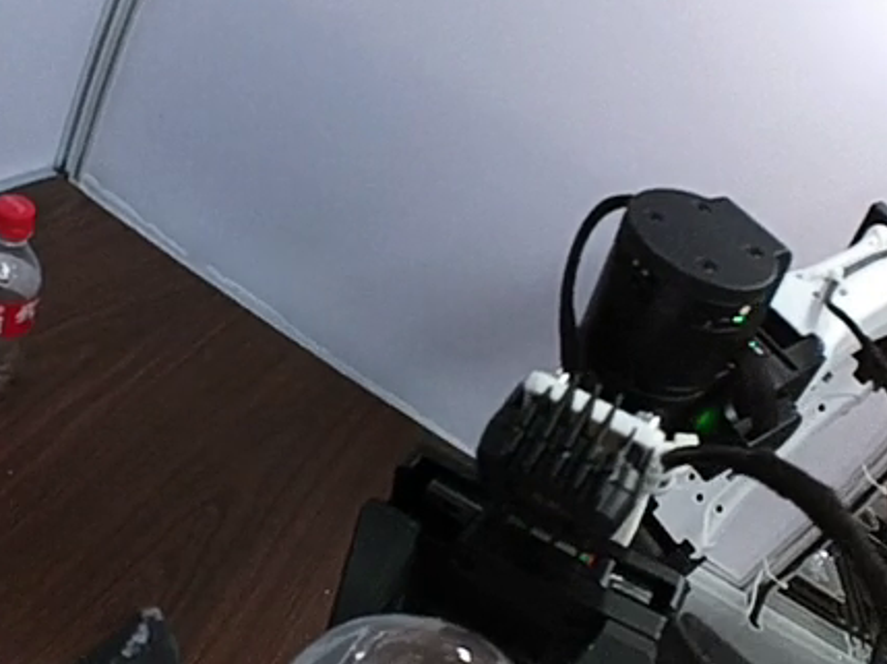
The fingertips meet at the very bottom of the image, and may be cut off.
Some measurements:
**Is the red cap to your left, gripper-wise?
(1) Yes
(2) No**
1

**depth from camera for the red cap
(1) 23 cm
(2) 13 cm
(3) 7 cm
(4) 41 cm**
4

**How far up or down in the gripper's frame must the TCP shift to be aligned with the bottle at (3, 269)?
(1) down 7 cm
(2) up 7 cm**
1

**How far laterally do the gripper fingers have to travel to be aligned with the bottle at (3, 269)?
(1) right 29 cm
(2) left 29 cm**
2

